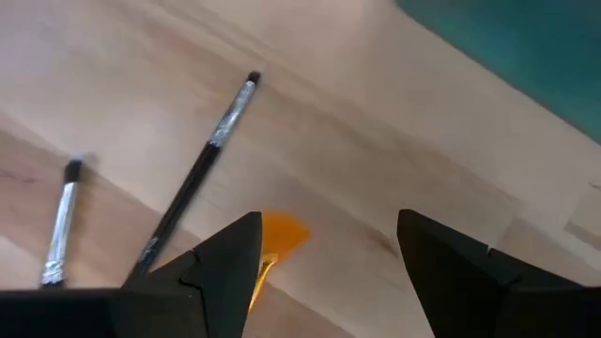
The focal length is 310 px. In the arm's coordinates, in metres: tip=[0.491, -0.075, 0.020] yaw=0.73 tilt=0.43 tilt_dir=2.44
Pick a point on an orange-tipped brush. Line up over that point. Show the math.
Orange-tipped brush: pixel (286, 234)
Spot straight below the gripper: (334, 215)
Offset right in the picture ≈ -0.020 m
Offset up in the picture ≈ -0.007 m
Picture right, in the arm's axes = (cos(yaw), sin(yaw)) = (cos(0.73), sin(0.73)) = (0.745, 0.667)
Picture up, in the arm's axes = (-sin(yaw), cos(yaw)) = (-0.667, 0.745)
Move = offset right × picture right + offset up × picture up = -0.020 × (0.745, 0.667) + (-0.007) × (-0.667, 0.745) = (-0.010, -0.019) m
Target = tip + move = (0.491, -0.075) + (-0.010, -0.019) = (0.481, -0.094) m
Distance to move = √((-0.010)² + (-0.019)²) = 0.021 m
Lined up before moving (within 0.02 m)? 0.021 ≥ 0.02, so no
